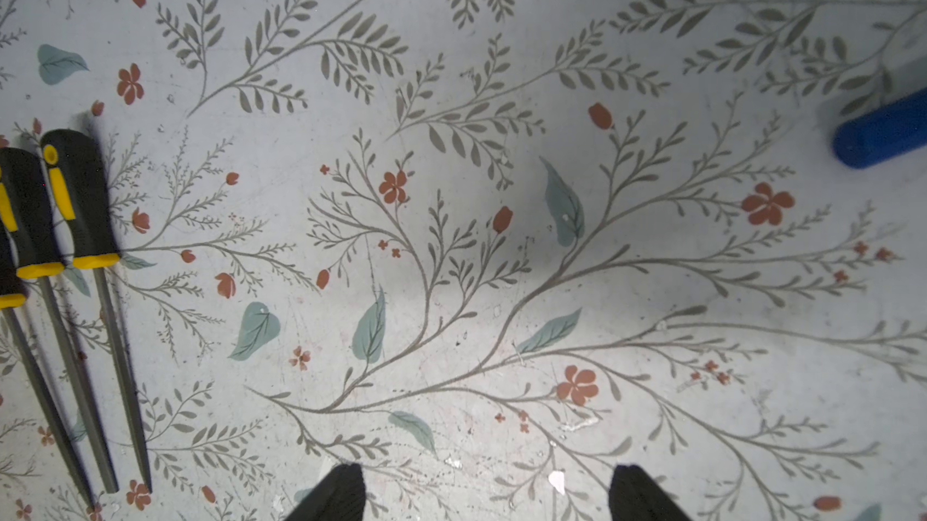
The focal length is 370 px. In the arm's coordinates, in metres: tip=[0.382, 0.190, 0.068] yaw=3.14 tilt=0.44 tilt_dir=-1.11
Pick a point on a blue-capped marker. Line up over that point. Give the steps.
Blue-capped marker: pixel (880, 128)
Spot straight below the gripper: (523, 393)
Offset right in the image ≈ 0.110 m
Offset up in the image ≈ 0.091 m
Image right, in the arm's axes = (cos(yaw), sin(yaw)) = (cos(3.14), sin(3.14)) = (-1.000, 0.002)
Image up, in the arm's axes = (-sin(yaw), cos(yaw)) = (-0.002, -1.000)
Move = offset right × image right + offset up × image up = 0.110 × (-1.000, 0.002) + 0.091 × (-0.002, -1.000) = (-0.110, -0.091) m
Target = tip + move = (0.382, 0.190) + (-0.110, -0.091) = (0.272, 0.099) m
Length of the move = √((-0.110)² + (-0.091)²) = 0.143 m
Already lined up (within 0.02 m)? 0.143 ≥ 0.02, so no
